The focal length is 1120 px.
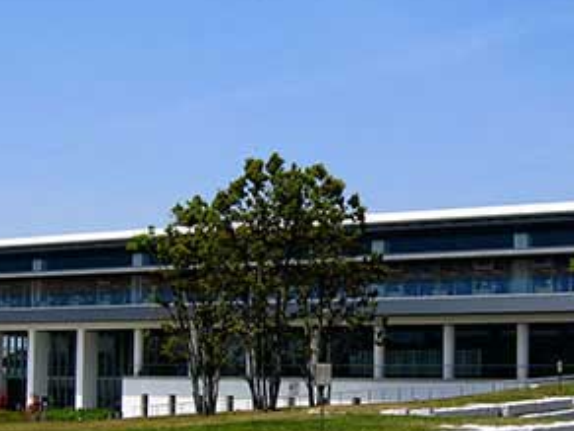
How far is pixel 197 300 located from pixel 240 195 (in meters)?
6.16

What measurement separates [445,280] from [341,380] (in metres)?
8.59

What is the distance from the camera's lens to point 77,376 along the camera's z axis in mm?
78964

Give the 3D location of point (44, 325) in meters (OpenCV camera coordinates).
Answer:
(-16.88, 7.70, 79.03)

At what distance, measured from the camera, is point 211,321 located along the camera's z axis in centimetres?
4873

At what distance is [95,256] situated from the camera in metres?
81.0

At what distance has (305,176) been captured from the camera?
151 feet

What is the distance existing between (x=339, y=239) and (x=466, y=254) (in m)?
20.8

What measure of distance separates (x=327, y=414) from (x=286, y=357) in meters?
37.4

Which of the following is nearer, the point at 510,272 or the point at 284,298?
the point at 284,298

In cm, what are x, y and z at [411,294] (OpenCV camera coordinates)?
(743, 466, 6622)

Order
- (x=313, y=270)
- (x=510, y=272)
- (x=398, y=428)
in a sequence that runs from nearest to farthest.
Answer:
(x=398, y=428)
(x=313, y=270)
(x=510, y=272)

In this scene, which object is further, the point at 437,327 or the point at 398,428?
the point at 437,327

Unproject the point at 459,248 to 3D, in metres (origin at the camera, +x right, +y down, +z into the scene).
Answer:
(10.46, 2.01, 67.65)

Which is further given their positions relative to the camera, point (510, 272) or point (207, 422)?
point (510, 272)

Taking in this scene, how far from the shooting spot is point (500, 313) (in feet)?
207

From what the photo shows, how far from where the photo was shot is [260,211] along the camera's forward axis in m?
46.4

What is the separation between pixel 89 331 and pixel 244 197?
118 ft

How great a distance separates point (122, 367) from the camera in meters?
80.0

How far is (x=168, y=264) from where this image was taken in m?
52.8

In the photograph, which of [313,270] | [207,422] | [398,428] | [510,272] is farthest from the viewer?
[510,272]

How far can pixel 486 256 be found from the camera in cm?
6532

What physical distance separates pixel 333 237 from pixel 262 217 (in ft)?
9.94
